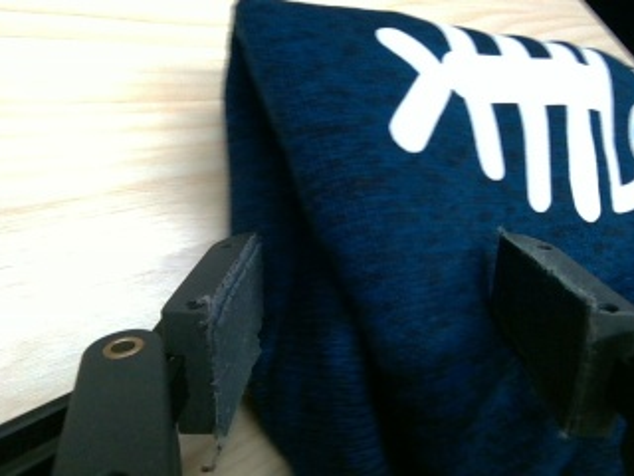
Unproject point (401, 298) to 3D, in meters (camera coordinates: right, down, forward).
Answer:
(0.017, 0.012, 0.086)

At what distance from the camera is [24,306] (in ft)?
0.317

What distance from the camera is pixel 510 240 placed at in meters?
0.085

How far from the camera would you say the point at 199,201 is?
0.409 ft

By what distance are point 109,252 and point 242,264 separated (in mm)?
46

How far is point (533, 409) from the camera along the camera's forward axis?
0.260 ft

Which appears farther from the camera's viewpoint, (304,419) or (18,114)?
(18,114)

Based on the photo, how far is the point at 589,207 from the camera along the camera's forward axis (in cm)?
11.9

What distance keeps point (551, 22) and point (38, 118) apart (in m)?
0.330

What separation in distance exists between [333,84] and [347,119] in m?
0.010

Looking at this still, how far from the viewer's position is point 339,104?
0.096 metres

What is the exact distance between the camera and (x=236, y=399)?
0.078 metres

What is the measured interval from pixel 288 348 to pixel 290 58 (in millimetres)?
63

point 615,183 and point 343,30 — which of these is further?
point 615,183

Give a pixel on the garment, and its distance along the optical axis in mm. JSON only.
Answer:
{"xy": [417, 229], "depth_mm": 91}

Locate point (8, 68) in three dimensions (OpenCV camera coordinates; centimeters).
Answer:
(-8.4, -4.7, 12.2)

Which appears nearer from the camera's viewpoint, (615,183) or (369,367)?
(369,367)

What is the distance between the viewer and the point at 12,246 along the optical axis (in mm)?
102
